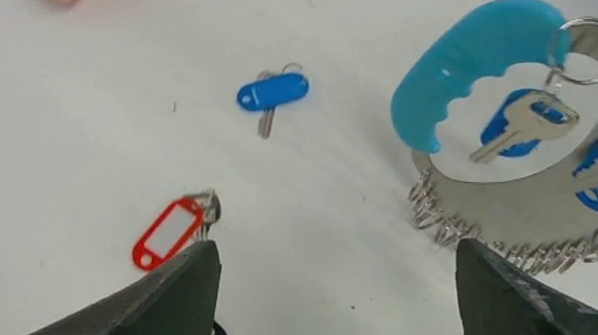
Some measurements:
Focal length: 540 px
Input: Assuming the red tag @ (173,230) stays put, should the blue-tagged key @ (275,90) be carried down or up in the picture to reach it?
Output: down
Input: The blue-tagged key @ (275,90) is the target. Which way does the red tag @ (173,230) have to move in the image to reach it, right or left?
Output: right
